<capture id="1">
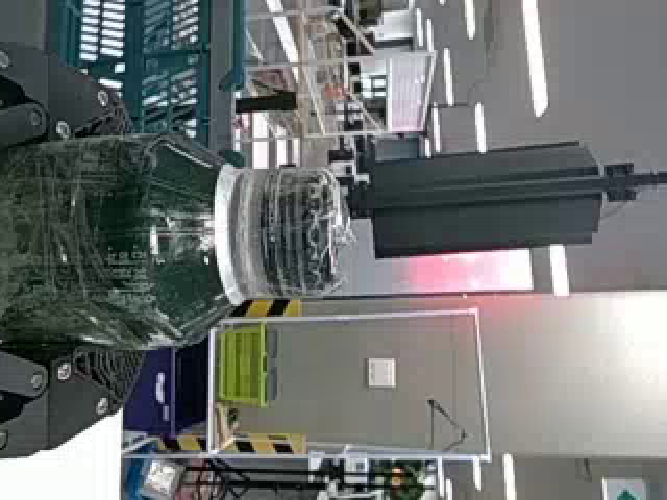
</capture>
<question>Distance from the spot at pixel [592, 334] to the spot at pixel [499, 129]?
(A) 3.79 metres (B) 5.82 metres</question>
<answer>A</answer>
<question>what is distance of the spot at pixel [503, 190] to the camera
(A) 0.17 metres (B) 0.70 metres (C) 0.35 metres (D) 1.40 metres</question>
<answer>D</answer>
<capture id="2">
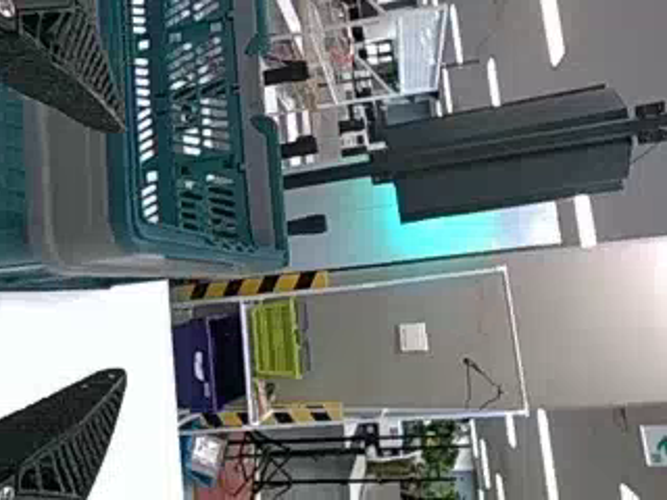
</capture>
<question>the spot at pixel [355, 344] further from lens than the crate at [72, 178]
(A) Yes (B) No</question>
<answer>A</answer>
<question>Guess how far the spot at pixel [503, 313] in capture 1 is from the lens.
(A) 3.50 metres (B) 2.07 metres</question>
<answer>B</answer>
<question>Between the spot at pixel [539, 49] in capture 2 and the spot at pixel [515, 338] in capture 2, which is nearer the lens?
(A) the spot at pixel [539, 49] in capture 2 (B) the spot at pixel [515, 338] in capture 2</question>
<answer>B</answer>
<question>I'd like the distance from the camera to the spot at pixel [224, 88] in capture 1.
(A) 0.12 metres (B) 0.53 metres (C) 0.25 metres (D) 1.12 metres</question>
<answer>B</answer>
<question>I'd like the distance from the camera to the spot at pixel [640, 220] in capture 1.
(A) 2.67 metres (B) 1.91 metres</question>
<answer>A</answer>
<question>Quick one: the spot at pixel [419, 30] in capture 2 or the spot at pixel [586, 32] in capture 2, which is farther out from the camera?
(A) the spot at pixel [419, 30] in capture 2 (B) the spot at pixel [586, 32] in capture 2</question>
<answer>B</answer>
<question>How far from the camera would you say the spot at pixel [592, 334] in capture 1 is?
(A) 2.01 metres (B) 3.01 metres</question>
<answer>A</answer>
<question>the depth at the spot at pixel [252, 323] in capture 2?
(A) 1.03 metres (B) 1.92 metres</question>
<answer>B</answer>
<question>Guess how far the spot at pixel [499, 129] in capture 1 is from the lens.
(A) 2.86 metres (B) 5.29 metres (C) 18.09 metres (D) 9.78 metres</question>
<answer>B</answer>
